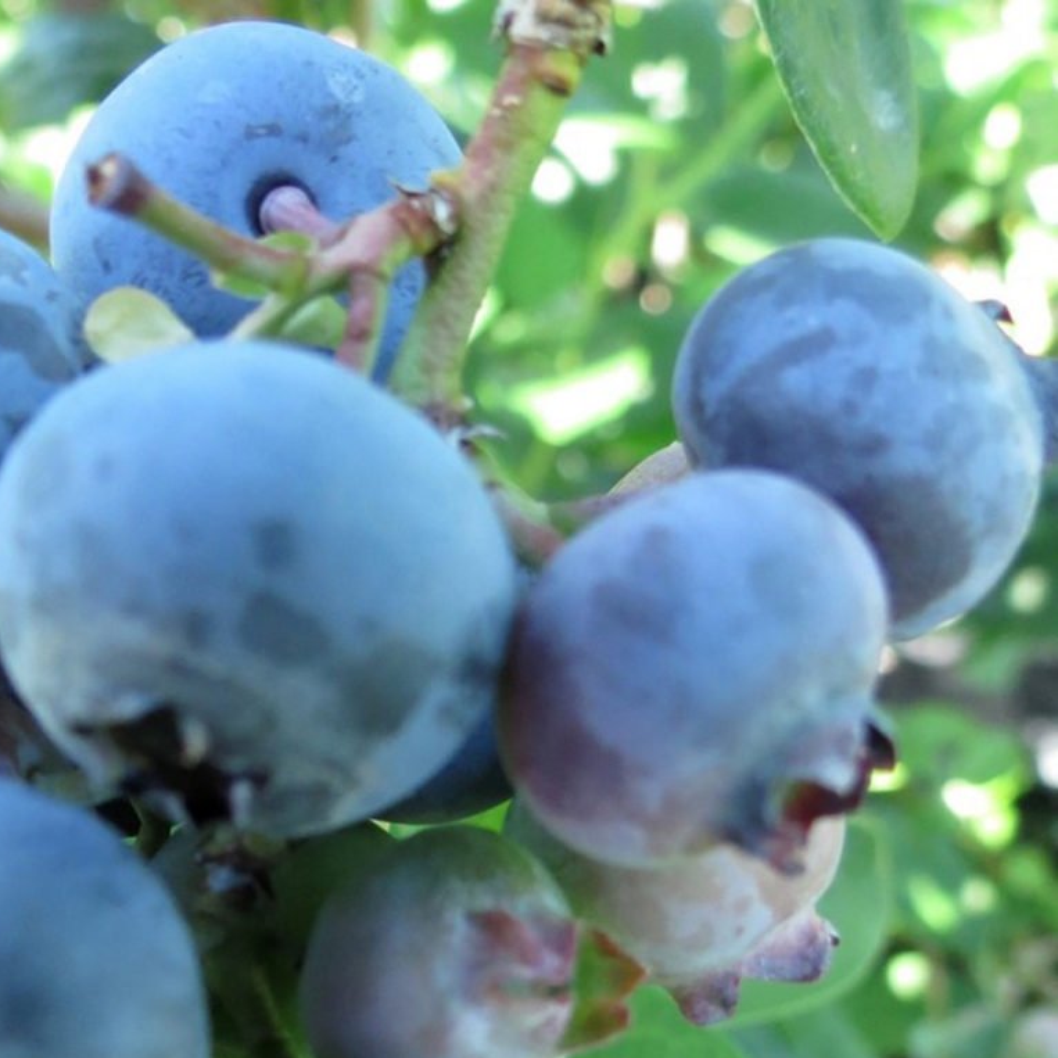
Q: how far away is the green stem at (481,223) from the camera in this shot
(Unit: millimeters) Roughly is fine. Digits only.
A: 94
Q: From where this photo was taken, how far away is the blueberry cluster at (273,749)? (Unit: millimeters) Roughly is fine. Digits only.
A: 79
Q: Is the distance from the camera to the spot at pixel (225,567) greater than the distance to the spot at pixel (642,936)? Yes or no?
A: No
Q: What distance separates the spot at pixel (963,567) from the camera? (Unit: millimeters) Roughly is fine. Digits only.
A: 97
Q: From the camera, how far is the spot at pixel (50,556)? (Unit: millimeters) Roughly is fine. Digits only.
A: 78
